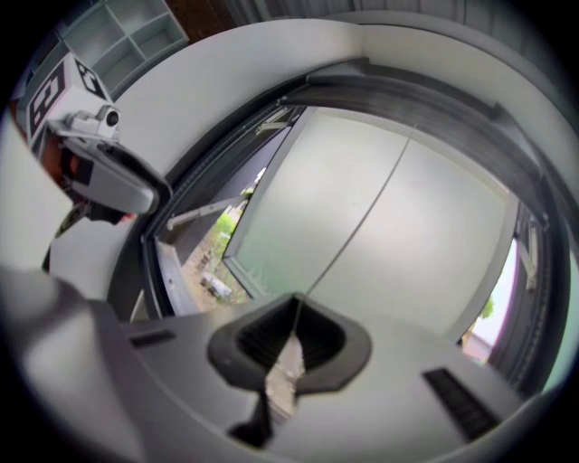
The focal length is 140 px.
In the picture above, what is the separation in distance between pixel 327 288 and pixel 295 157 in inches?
18.28

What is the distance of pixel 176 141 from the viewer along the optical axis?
0.274 m

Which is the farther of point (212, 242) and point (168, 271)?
point (212, 242)

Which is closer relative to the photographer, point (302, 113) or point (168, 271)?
point (168, 271)

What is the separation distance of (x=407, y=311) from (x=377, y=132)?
0.540 m

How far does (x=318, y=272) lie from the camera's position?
0.390 meters

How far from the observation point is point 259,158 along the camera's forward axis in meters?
0.484

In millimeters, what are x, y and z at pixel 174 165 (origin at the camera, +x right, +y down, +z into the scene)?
(-345, -181, 303)

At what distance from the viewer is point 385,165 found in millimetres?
332

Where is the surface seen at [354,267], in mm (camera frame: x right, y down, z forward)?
(170, 110, 347)

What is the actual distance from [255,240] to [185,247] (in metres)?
0.295

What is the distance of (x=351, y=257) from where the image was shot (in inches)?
13.93

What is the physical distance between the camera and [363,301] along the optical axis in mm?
321

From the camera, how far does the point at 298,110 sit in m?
0.423

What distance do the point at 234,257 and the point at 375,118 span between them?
2.521 ft

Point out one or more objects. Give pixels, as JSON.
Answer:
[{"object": "cord", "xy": [363, 221]}]

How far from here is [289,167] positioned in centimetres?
48.7

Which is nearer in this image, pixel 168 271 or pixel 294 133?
pixel 168 271
